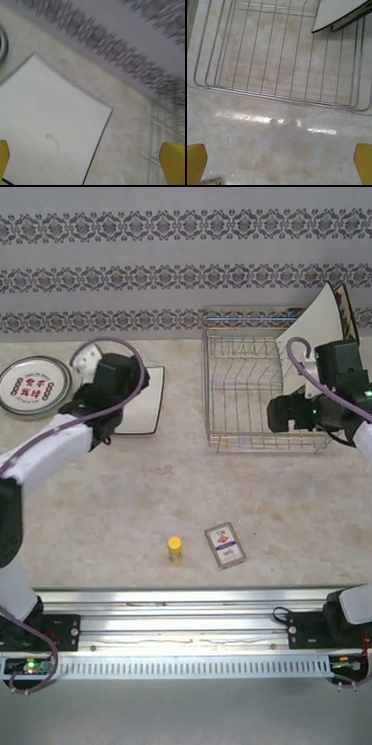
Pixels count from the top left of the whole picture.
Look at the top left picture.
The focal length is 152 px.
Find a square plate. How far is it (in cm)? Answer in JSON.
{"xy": [39, 127], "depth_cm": 28.1}
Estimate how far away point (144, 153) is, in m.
0.359
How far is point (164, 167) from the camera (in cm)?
9.0
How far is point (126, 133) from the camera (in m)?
0.365
